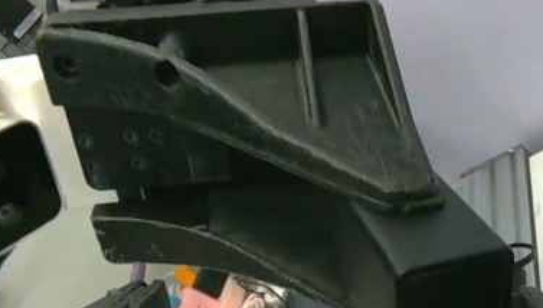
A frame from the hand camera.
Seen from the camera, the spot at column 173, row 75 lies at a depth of 182 millimetres.
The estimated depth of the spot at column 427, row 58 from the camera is 711 millimetres.
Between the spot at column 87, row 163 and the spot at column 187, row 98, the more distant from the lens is the spot at column 87, row 163.
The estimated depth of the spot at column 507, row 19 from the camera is 659 millimetres.
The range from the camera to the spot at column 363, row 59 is 191 millimetres.
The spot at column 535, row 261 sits 612 millimetres from the camera.
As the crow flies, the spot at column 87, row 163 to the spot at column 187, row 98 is 58 millimetres.
